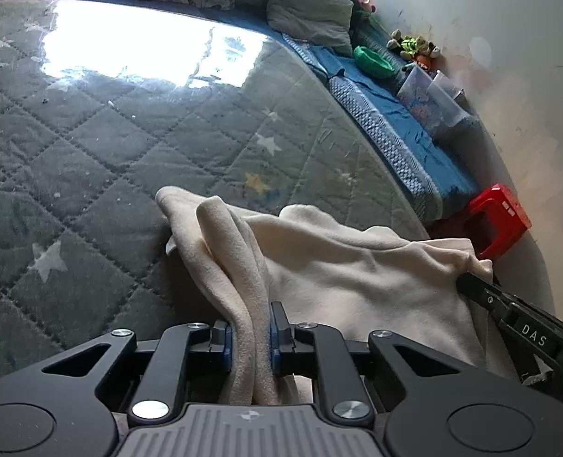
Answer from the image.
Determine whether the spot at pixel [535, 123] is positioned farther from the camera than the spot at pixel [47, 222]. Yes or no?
Yes.
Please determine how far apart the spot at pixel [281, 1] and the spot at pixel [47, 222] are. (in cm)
Around 202.5 centimetres.
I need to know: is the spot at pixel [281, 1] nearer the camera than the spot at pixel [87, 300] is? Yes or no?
No.
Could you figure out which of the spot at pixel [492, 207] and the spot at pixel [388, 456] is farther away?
The spot at pixel [492, 207].
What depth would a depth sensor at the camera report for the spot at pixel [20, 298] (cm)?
Around 13.5 centimetres.
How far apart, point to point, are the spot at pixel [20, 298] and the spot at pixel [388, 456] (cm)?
Around 17.3 centimetres.
